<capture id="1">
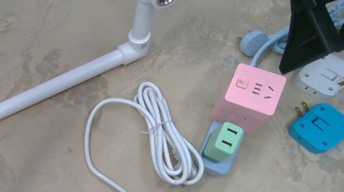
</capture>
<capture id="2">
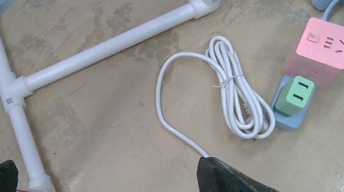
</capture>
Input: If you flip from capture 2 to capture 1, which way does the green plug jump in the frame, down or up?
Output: Down
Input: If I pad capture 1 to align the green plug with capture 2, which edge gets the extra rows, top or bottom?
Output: Bottom
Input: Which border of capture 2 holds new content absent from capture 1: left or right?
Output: Left
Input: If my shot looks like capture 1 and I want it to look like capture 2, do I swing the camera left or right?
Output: Left
